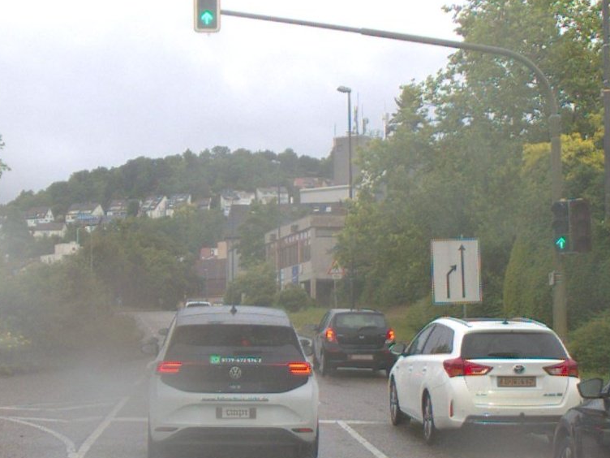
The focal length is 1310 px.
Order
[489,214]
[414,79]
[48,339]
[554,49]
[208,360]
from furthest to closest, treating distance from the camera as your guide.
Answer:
1. [414,79]
2. [554,49]
3. [489,214]
4. [48,339]
5. [208,360]

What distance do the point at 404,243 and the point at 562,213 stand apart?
21.1m

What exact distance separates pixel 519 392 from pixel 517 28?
3629cm

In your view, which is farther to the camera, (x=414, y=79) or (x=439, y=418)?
(x=414, y=79)

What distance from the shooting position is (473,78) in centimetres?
4671

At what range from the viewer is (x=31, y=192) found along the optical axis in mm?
28285

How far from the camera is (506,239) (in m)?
35.4

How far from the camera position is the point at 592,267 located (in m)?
25.2

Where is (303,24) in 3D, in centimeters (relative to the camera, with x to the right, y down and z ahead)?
(-3, -331, 2255)

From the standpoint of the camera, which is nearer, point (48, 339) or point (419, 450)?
point (419, 450)

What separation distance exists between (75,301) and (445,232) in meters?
11.7

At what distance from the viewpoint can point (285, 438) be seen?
12.6m

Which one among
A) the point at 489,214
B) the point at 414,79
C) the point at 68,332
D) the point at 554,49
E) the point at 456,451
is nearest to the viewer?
the point at 456,451

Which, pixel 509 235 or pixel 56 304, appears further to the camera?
pixel 509 235

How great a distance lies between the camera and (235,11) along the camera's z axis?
73.7 feet

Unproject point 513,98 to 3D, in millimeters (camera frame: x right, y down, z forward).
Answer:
(7360, -4364, 46809)

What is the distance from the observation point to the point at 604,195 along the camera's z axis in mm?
25672

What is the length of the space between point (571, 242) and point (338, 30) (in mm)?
5205

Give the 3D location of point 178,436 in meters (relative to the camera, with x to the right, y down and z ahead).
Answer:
(-1.23, 1.92, 12.61)

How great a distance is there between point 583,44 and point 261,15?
26.1 meters

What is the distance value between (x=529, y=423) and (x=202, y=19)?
1041 centimetres

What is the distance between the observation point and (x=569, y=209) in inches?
1058

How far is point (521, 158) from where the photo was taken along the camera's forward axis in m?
42.1
